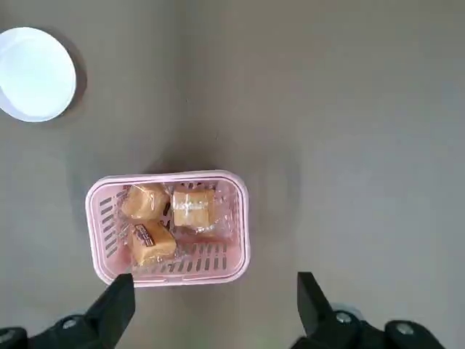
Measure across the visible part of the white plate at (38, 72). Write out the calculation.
Real size ≈ 17.9 cm
Edges: (38, 30), (38, 121)
Size in pixels = 121 − 30 = 91 px
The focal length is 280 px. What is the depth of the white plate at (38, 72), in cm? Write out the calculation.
Distance from the camera = focal length × real size ÷ size in pixels = 280 × 17.9 ÷ 91 = 55.1 cm
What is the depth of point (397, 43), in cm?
57.4
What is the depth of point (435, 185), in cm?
62.4
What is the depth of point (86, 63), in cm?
57.9
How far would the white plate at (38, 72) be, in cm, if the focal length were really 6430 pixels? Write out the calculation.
Distance from the camera = focal length × real size ÷ size in pixels = 6430 × 17.9 ÷ 91 = 1264.8 cm
